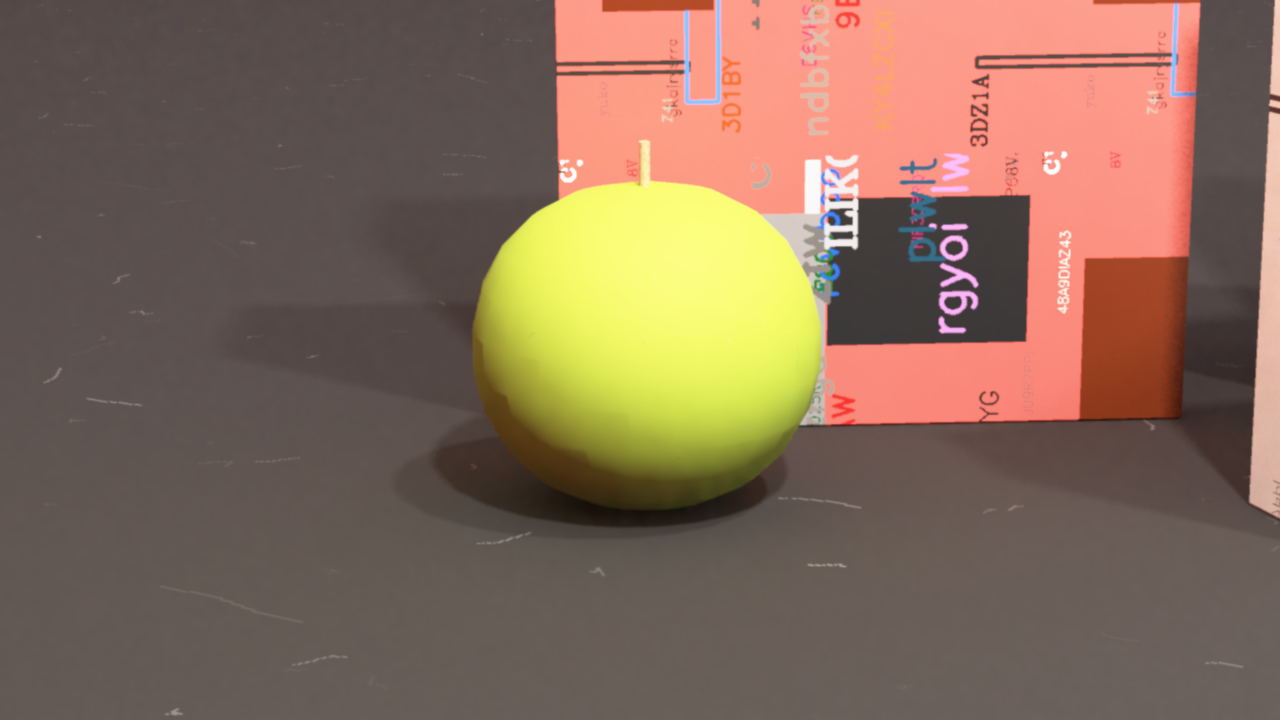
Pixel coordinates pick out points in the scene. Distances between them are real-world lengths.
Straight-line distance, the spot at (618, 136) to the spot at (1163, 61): fourteen centimetres.
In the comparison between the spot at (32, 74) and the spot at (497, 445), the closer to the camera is the spot at (497, 445).
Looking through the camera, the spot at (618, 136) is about sixty-two centimetres away.
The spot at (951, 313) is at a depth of sixty-four centimetres.
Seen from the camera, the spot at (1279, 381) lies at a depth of fifty-six centimetres.
